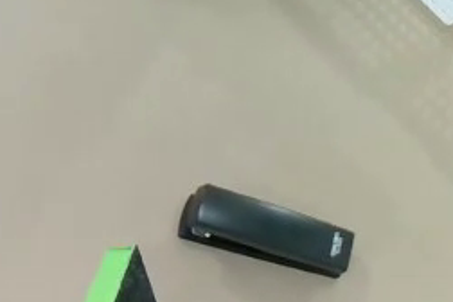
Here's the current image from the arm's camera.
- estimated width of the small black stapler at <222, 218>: 0.036 meters.
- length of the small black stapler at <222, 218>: 0.116 meters.
